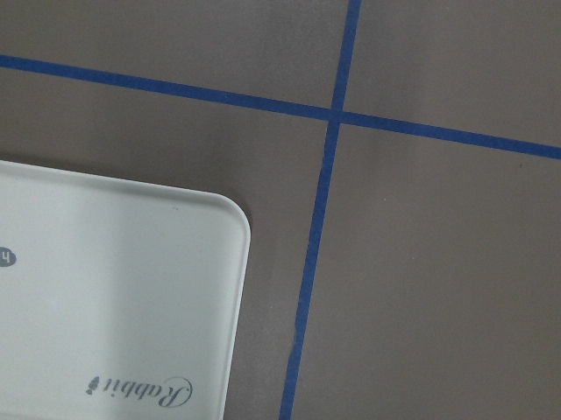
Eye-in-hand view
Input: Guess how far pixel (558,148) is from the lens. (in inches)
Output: 13.7
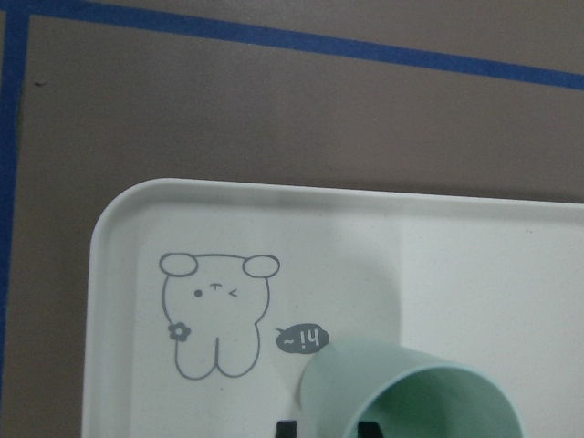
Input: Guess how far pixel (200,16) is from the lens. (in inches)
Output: 8.6
